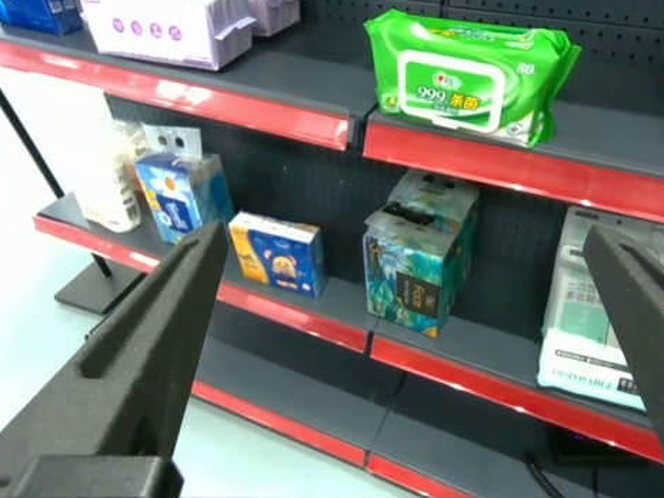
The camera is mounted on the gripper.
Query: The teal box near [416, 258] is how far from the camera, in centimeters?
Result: Approximately 67.5 cm
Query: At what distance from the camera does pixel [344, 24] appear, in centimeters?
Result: Approximately 76.2 cm
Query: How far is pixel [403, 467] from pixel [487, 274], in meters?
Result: Approximately 0.435 m
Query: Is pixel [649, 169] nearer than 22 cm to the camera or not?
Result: No
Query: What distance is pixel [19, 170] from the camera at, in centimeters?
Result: Approximately 187.7 cm
